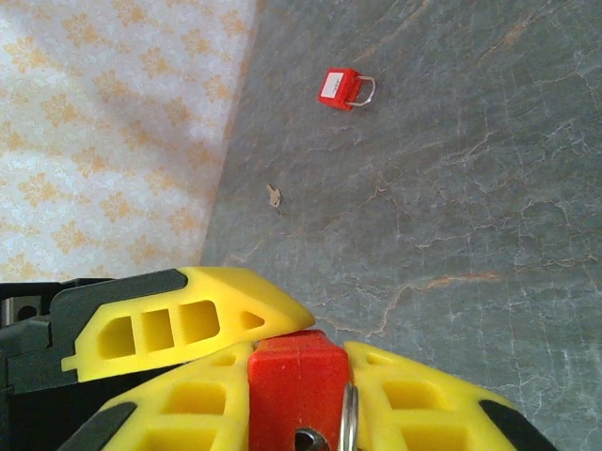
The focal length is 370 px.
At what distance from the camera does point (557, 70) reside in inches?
8.71

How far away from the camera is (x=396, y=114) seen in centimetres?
33.3

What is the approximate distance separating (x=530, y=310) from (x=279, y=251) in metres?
0.30

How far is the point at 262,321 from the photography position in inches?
3.93

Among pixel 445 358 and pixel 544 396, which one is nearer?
pixel 544 396

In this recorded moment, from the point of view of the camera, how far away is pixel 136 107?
688 mm

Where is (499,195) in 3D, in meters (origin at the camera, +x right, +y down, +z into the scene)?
(0.125, -0.017, 0.236)

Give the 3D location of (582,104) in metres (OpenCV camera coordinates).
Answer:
(0.157, -0.067, 0.206)

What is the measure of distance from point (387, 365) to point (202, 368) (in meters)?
0.04

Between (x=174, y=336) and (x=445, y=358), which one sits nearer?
(x=174, y=336)

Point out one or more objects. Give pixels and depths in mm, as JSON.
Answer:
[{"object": "key", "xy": [274, 196], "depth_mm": 496}]

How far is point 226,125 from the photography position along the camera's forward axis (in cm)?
77.9

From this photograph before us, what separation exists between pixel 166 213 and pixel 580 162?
2.263 feet

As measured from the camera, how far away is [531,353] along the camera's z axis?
201 mm

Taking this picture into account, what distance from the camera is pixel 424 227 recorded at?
0.28 metres

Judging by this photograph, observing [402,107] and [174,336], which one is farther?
[402,107]

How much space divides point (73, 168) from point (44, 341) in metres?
0.65

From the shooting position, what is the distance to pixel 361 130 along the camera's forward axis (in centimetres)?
37.1
